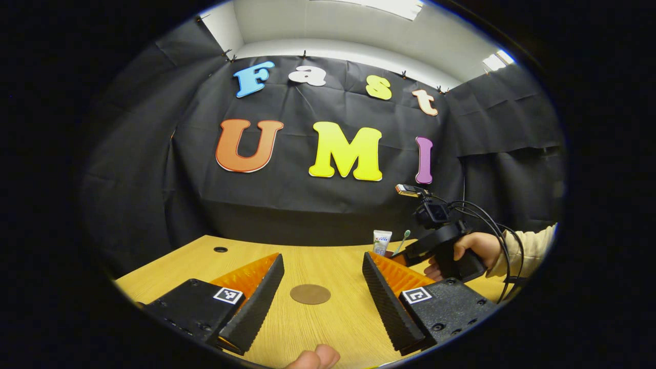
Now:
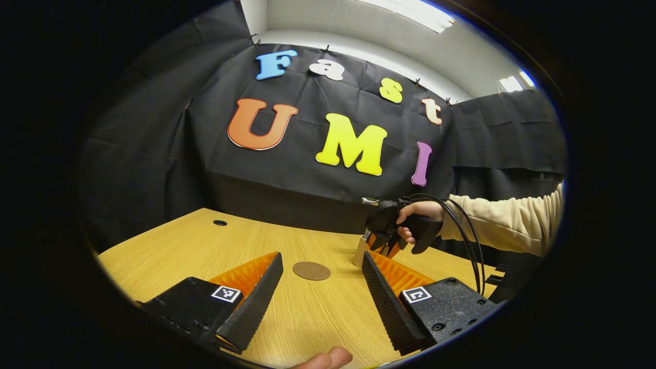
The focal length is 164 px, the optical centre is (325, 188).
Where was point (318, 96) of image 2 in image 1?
[302, 105]
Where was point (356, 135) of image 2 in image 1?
[349, 141]
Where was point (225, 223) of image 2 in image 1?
[226, 249]
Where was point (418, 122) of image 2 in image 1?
[413, 117]
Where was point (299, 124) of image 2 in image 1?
[286, 138]
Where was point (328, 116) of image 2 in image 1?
[315, 125]
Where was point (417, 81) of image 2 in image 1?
[403, 73]
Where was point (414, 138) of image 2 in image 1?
[412, 134]
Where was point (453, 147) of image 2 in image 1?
[454, 137]
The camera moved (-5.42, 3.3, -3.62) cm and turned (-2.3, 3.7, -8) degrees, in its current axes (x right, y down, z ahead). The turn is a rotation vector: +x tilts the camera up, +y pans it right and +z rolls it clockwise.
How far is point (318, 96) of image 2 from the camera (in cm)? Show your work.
In image 1: (302, 105)
Lens distortion: too large to triangulate
Depth by eye ~ 70.8 cm
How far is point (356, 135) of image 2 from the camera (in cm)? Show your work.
In image 1: (349, 141)
Lens distortion: too large to triangulate
Depth by eye ~ 75.4 cm
